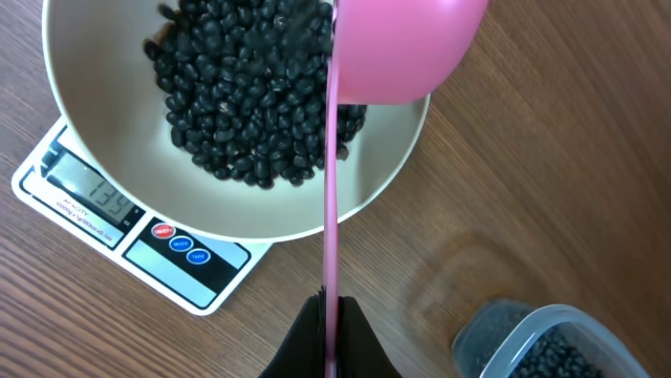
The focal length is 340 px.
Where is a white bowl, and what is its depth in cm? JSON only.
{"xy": [110, 98], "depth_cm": 16.4}
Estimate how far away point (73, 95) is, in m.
0.141
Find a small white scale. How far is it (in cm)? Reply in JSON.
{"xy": [192, 266], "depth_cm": 23.3}
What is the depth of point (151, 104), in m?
0.191
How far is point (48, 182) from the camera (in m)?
0.210
